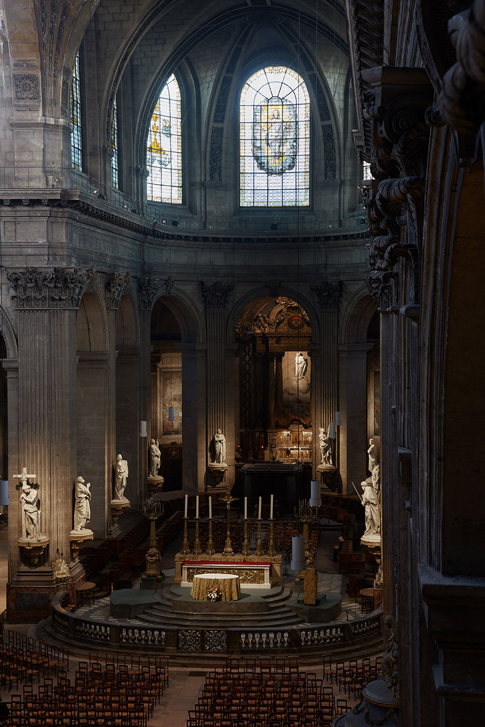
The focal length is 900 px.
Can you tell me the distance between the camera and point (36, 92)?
22.2m

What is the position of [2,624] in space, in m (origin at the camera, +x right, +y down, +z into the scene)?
(-5.37, 5.85, 20.25)

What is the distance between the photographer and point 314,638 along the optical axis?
19.4 metres

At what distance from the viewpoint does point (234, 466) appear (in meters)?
33.9

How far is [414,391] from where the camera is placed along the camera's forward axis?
18.7 feet

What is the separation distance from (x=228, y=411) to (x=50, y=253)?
42.0 ft

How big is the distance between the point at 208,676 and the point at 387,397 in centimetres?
630

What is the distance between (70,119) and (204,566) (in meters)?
11.7

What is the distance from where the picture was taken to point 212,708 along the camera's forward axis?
48.6 feet

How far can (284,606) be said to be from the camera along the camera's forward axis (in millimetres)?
21188

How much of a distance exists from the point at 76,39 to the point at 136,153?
764 centimetres

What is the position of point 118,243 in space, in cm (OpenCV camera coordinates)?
(-376, -365, 2752)

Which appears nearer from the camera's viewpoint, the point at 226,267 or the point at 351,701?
the point at 351,701

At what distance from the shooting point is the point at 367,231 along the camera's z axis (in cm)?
3094

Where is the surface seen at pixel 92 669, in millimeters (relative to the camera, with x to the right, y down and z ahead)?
(-2822, 5782, 17062)

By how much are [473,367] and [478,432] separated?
382mm

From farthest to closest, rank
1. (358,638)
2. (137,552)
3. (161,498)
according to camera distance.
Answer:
1. (161,498)
2. (137,552)
3. (358,638)

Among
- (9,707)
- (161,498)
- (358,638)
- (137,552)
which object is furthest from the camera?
(161,498)

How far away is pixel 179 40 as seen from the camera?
30.0 metres

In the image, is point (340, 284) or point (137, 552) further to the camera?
point (340, 284)

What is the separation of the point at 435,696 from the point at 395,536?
17.7ft

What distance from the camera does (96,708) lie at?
14711mm
